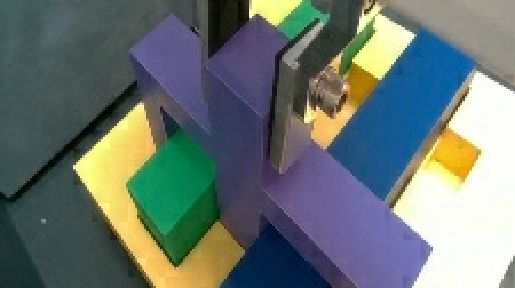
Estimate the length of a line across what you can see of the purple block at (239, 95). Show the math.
Actual size ≈ 9.2 cm
Edge pixels: (222, 221), (250, 22)
Apparent size = √((250 - 222)² + (221 - 22)²) = 201 px
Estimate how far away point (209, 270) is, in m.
0.205
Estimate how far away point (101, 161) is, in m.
0.248
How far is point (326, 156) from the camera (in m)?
0.157
